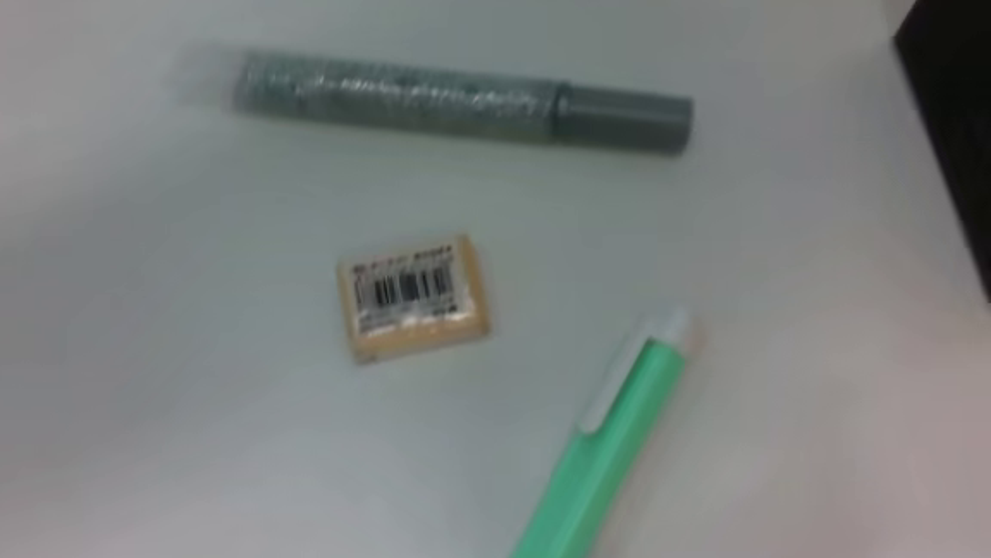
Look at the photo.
How much is the width of the grey glue stick near x=458, y=100? Tell me briefly. Answer: Something like 1.6 centimeters.
Length of the grey glue stick near x=458, y=100? Answer in a sentence. Answer: It's about 12.0 centimeters long.
dist the eraser near x=415, y=298 to the grey glue stick near x=458, y=100? Answer in a sentence. Answer: They're about 5.0 centimeters apart.
Need depth of the green art knife near x=596, y=486 from the camera. Answer in a sentence. Answer: The depth is 21.6 centimeters.
